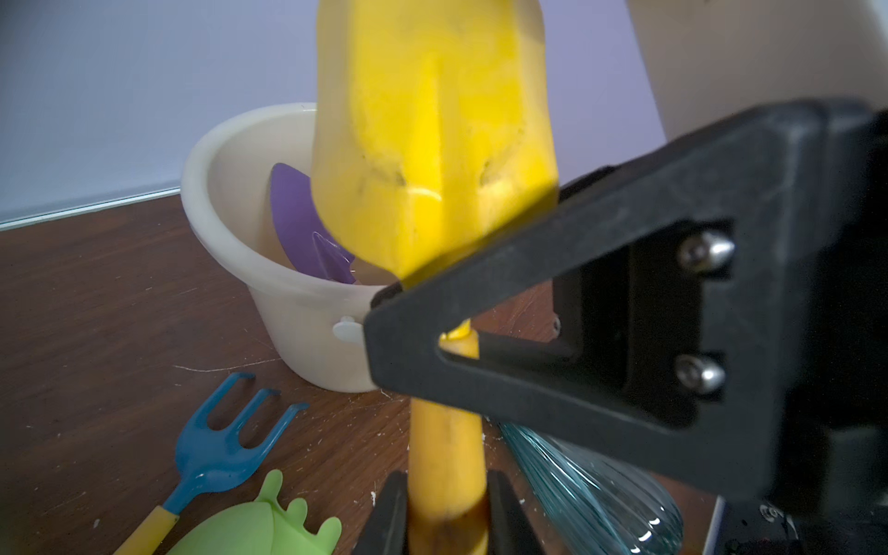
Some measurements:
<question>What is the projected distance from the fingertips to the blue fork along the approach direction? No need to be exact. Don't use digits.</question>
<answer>Four inches.</answer>
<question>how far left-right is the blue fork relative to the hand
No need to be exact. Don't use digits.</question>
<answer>Seven inches to the left.</answer>
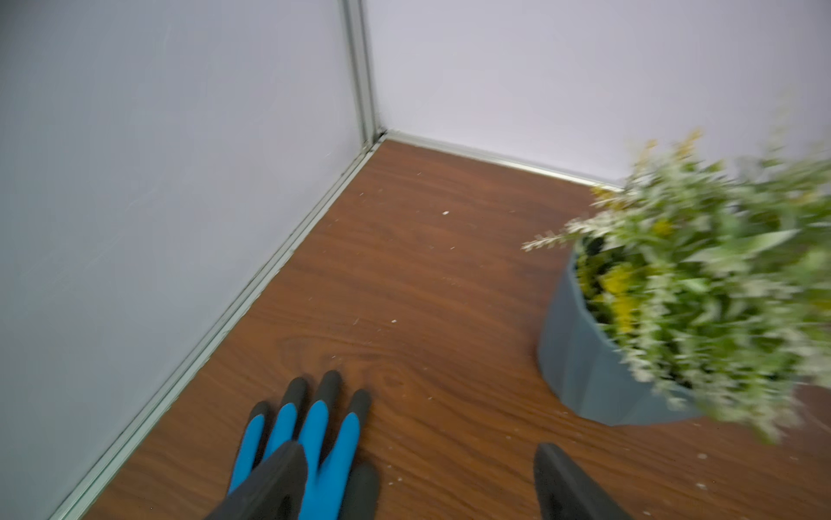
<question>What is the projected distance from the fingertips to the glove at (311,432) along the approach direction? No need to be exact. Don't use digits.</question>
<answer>Four inches.</answer>
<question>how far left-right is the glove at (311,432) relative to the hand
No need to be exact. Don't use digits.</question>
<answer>Three inches to the left.</answer>
